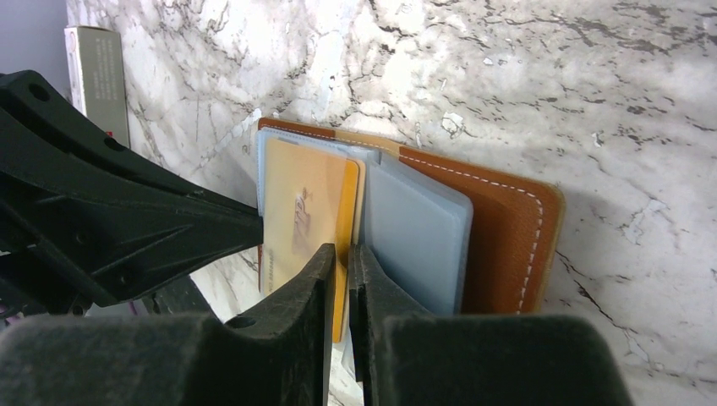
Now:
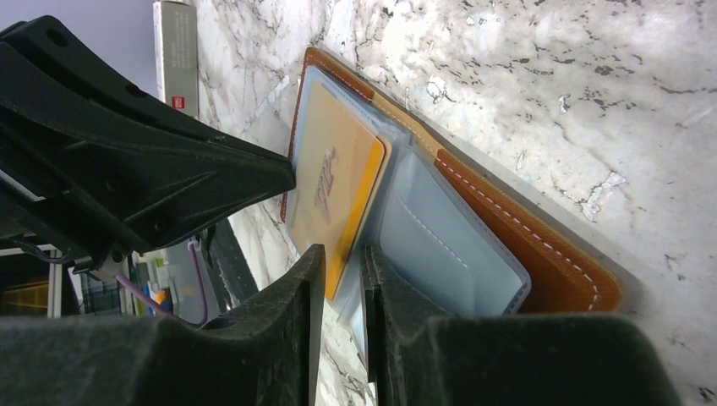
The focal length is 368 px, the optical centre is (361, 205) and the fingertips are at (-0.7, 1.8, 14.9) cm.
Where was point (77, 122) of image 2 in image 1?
[59, 177]
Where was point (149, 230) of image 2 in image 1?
[115, 283]
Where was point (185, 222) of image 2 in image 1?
[153, 275]
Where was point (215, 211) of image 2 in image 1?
[185, 262]
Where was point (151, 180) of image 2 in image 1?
[124, 233]
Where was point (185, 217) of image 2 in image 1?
[153, 269]
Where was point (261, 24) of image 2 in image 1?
[219, 55]
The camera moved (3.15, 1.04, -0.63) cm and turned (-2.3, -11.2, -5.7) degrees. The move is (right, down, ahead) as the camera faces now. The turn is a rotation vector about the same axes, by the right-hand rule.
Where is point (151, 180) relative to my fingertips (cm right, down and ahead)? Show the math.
Same point in image 1: (124, 233)
Lens distortion: small
Without the rotation = (124, 233) rotated by (2.3, 11.2, 5.7) degrees = (215, 198)
Shift in x = 215 − 151 = 64 px
Pixels from centre = 215 − 361 = -146 px
Depth = (focal length × move right − pixels from centre × move ahead) ÷ shift = (368 × 3.15 − (-146) × (-0.63)) ÷ 64 = (1159.2 − 91.98) ÷ 64 = 1067.22 ÷ 64 = 16.7 cm
Right of the camera = (x − centre x) × depth ÷ focal length = (151 − 361) × 16.7 ÷ 368 = -9.5 cm
Down from the camera = (y − centre y) × depth ÷ focal length = (180 − 205) × 16.7 ÷ 368 = -1.1 cm
From the fingertips = (right, down, depth) − fingertips = (-9.5, -1.1, 16.7) − (-0.7, 1.8, 14.9) = (-8.8, -2.9, 1.8) cm
If I closed now, would that point be between the fingertips? no
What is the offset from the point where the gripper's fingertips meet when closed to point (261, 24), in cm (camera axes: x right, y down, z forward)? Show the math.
Same point in image 1: (219, 55)
Lens distortion: small
Without the rotation = (219, 55) rotated by (2.3, 11.2, 5.7) degrees = (310, 36)
Shift in x = 310 − 261 = 49 px
Pixels from centre = 310 − 361 = -51 px
Depth = (focal length × move right − pixels from centre × move ahead) ÷ shift = (368 × 3.15 − (-51) × (-0.63)) ÷ 49 = (1159.2 − 32.13) ÷ 49 = 1127.07 ÷ 49 = 23.0 cm
Right of the camera = (x − centre x) × depth ÷ focal length = (261 − 361) × 23.0 ÷ 368 = -6.2 cm
Down from the camera = (y − centre y) × depth ÷ focal length = (24 − 205) × 23.0 ÷ 368 = -11.3 cm
From the fingertips = (right, down, depth) − fingertips = (-6.2, -11.3, 23.0) − (-0.7, 1.8, 14.9) = (-5.5, -13.1, 8.1) cm
If I closed now, would that point be between the fingertips? no
